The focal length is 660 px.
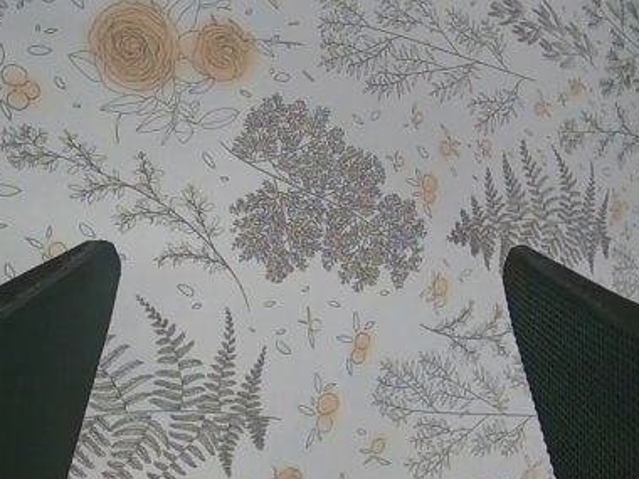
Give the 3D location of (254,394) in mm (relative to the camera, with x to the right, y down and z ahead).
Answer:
(-31, 73, 321)

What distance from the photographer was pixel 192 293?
30.0 cm

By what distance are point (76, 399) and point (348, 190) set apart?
22.9 cm

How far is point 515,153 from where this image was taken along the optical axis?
412 mm

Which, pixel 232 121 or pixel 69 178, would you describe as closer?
pixel 69 178

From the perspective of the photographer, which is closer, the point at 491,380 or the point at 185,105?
the point at 185,105

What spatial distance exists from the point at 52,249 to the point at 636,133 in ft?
1.358

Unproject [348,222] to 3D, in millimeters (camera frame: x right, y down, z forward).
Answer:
(15, -9, 345)

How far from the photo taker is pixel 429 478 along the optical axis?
38.6 cm

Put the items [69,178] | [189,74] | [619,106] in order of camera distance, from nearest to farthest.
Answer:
[69,178] → [189,74] → [619,106]

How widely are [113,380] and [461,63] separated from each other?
10.11 inches

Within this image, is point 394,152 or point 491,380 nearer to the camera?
point 394,152

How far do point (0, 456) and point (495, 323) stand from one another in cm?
34.6

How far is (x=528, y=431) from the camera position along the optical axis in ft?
1.413

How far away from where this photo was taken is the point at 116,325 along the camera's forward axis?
0.282 metres

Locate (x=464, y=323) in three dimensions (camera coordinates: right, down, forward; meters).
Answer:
(0.086, 0.049, 0.395)

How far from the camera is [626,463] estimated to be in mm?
96

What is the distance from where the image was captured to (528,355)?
136 mm

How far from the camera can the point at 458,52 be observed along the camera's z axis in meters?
0.381

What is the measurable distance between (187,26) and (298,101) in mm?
66

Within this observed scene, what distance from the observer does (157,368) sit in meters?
0.293

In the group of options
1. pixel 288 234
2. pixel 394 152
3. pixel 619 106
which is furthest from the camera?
pixel 619 106
